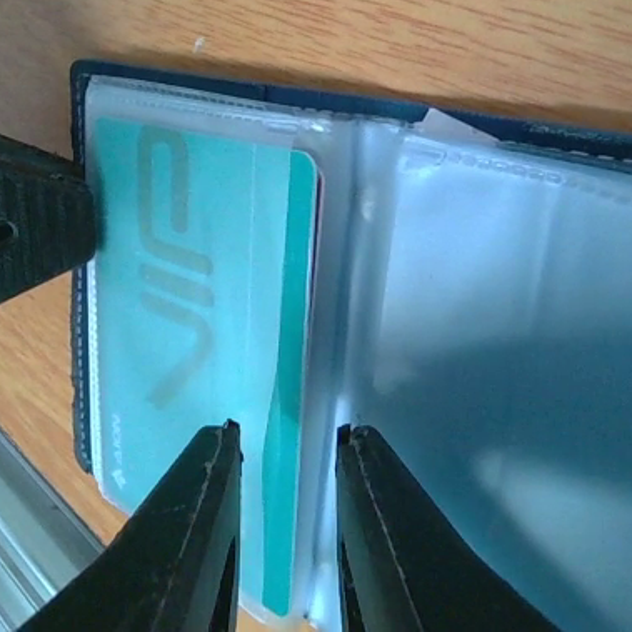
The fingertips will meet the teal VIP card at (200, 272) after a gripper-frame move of 0.6 inches to the left, 0.6 inches up and 1.1 inches forward.
